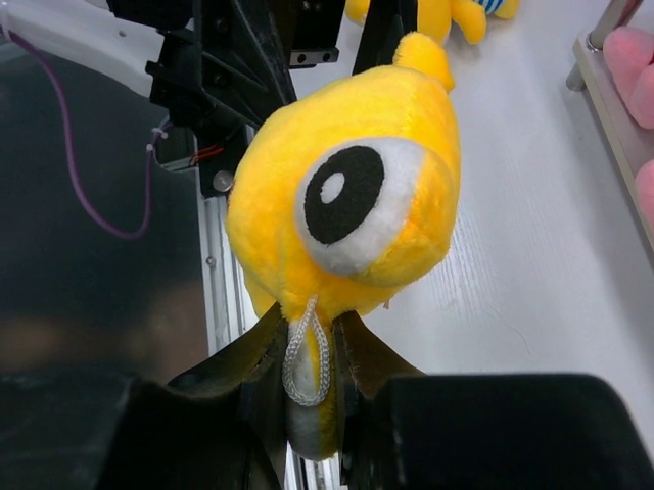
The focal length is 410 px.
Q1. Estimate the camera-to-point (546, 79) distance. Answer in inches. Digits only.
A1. 18.5

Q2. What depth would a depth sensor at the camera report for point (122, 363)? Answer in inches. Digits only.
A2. 19.8

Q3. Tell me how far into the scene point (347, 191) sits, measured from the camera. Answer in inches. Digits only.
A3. 3.9

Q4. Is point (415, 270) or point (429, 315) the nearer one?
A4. point (415, 270)

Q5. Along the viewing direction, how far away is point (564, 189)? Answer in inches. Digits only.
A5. 17.2

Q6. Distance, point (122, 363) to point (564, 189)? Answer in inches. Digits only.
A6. 22.1

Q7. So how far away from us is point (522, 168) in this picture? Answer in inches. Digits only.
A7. 17.8

